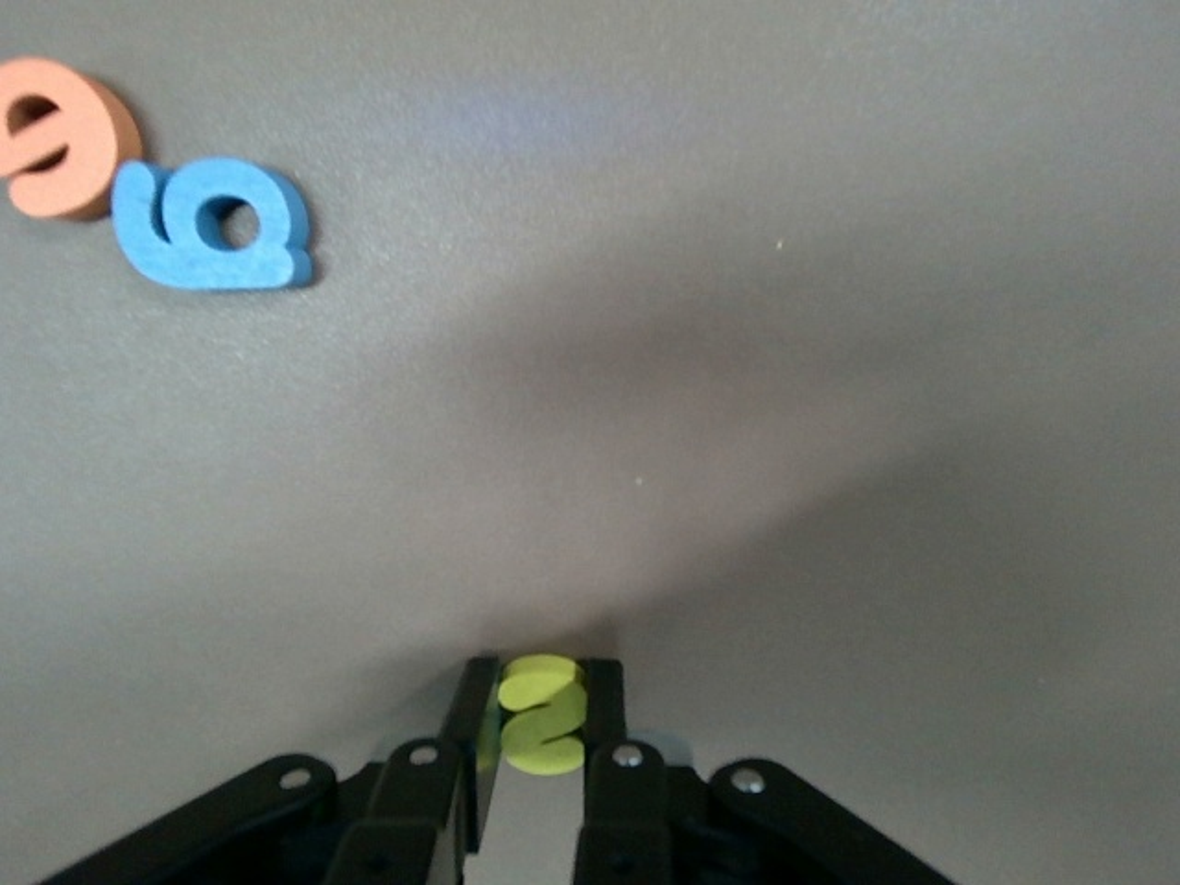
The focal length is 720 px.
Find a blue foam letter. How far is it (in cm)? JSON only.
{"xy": [166, 212], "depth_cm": 13.1}
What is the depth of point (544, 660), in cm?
15.6
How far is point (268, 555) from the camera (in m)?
0.154
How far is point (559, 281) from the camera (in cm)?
14.3
